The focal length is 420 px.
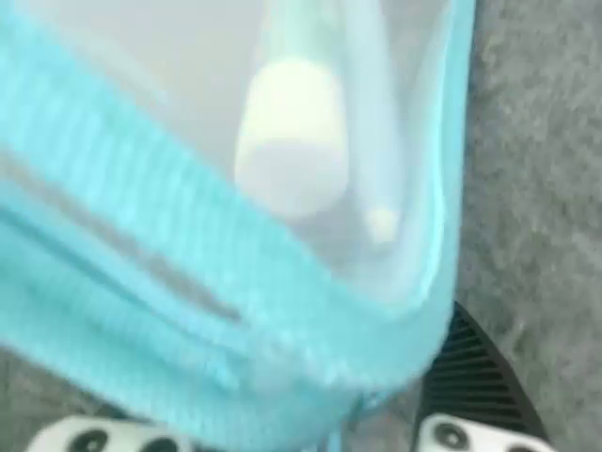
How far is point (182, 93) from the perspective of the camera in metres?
0.181

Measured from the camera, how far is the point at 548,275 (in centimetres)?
17.8

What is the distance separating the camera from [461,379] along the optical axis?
91 mm

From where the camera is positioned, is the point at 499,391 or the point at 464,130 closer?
the point at 499,391

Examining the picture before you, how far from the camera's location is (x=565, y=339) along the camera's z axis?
17.5cm

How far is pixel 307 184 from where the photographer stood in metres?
0.173

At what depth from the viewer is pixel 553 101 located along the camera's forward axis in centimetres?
18.8

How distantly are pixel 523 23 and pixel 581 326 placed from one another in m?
0.135

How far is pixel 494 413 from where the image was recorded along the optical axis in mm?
82

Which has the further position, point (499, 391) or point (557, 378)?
point (557, 378)

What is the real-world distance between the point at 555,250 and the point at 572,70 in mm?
82

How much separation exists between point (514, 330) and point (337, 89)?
0.123m

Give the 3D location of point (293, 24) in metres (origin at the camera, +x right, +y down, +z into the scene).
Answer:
(-0.007, -0.086, 0.180)

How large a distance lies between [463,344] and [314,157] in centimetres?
9.7

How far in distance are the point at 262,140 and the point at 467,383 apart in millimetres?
123

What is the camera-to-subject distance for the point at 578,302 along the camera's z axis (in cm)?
17.7

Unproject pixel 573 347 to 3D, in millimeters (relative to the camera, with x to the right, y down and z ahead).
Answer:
(108, 50, 175)

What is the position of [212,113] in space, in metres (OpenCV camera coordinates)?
(-0.041, -0.048, 0.179)

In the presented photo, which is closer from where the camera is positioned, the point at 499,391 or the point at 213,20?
the point at 499,391

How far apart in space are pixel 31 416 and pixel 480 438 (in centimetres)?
17.3

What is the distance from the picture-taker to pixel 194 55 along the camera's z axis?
182 millimetres
